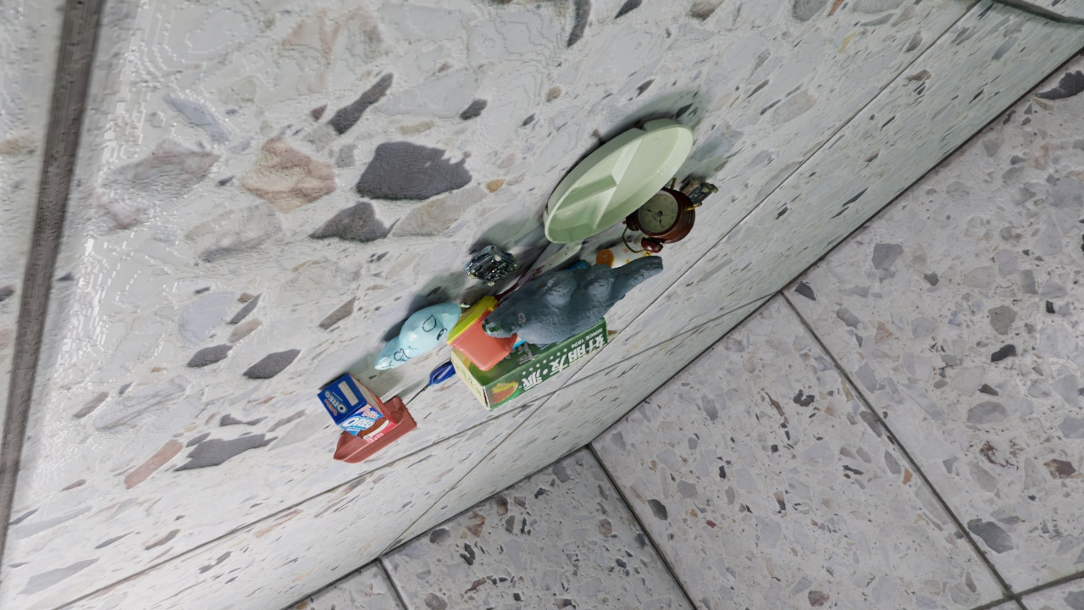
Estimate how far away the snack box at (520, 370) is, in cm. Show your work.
Opposite edges: (456, 374), (608, 340)
Actual size across the line of sight: about 25.6 cm
Size in the image = sqrt((608 - 456)^2 + (374 - 340)^2) = 156 px
Focal length: about 780 px
Depth = focal length * actual size / size in the image = 780 * 25.6 / 156 = 128.0 cm
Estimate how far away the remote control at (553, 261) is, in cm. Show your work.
Opposite edges: (515, 282), (583, 243)
Actual size across the line of sight: about 11.5 cm
Size in the image = sqrt((583 - 515)^2 + (282 - 243)^2) = 78 px
Depth = focal length * actual size / size in the image = 780 * 11.5 / 78 = 115.0 cm
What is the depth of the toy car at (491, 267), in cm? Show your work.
Opposite edges: (471, 277), (510, 252)
Actual size across the line of sight: about 5.9 cm
Size in the image = sqrt((510 - 471)^2 + (277 - 252)^2) = 46 px
Depth = focal length * actual size / size in the image = 780 * 5.9 / 46 = 100.0 cm
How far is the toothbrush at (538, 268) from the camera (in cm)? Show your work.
Opposite edges: (495, 294), (582, 244)
Actual size across the line of sight: about 14.4 cm
Size in the image = sqrt((582 - 495)^2 + (294 - 244)^2) = 100 px
Depth = focal length * actual size / size in the image = 780 * 14.4 / 100 = 112.3 cm
